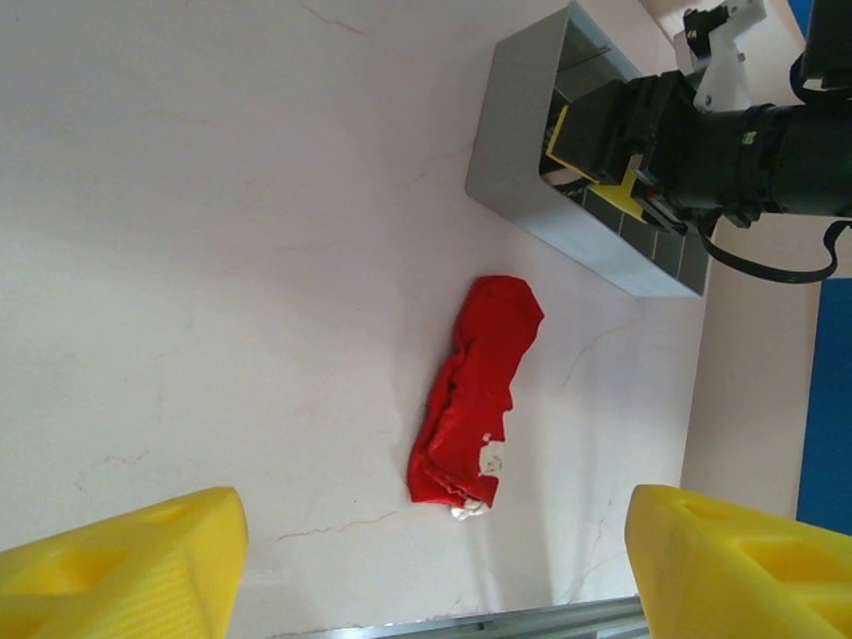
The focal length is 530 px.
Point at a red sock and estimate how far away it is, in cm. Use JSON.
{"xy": [477, 386], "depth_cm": 43.7}
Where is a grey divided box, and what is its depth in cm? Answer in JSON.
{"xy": [533, 200], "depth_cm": 42.5}
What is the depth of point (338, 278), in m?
0.370
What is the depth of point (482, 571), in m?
0.469
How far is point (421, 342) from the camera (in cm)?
41.9
